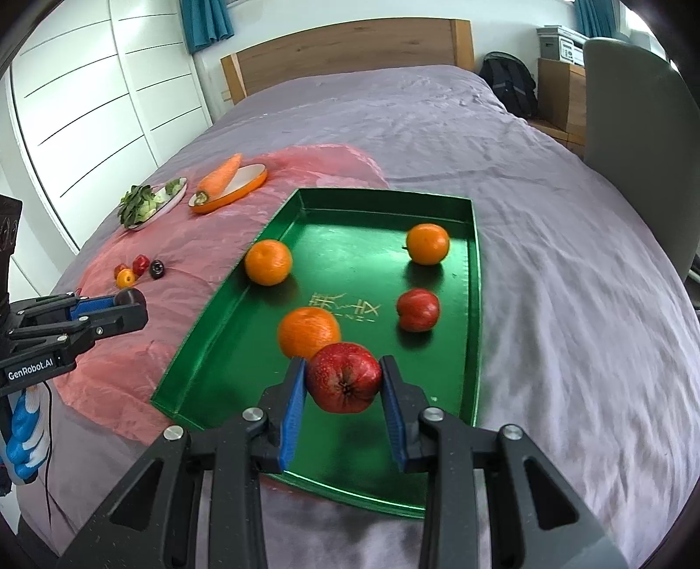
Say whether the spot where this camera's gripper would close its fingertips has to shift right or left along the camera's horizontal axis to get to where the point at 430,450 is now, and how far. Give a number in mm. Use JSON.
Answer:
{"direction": "right", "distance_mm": 25}

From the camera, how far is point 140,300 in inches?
5.89

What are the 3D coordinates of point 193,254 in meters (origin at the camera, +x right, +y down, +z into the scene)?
(-0.201, -0.054, 0.322)

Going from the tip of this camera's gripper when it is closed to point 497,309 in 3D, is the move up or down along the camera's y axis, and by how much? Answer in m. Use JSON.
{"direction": "up", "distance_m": 0.023}

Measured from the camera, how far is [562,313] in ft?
0.57

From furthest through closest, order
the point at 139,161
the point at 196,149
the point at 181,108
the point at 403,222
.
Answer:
the point at 181,108 > the point at 139,161 > the point at 196,149 > the point at 403,222

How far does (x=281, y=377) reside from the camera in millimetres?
195

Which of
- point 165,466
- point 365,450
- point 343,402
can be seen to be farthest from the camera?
point 365,450

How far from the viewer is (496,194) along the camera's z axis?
307 mm

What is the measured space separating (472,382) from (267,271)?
191 mm

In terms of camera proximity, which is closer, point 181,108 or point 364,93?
point 364,93

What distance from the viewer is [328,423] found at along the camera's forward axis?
6.56 inches

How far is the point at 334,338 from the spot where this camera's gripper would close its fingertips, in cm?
5.1

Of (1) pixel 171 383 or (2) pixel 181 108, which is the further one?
(2) pixel 181 108

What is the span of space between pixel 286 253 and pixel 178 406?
0.563 feet

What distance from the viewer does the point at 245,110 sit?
1117mm

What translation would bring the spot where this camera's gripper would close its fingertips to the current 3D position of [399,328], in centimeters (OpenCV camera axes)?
(4.4, -1.0, 7.9)

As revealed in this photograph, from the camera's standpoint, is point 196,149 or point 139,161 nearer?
point 196,149

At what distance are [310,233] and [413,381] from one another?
20.6 cm

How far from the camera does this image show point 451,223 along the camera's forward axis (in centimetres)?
28.4

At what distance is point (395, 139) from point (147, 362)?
22.86 inches

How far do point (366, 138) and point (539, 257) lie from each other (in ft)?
1.52

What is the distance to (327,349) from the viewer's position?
0.11 meters

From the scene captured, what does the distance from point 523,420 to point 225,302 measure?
0.26 m

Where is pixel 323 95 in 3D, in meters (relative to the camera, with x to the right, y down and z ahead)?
(-0.086, -0.888, 0.970)

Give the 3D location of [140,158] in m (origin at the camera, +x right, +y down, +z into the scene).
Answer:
(-1.106, -0.740, 1.026)

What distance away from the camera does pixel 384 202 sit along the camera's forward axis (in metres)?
0.30
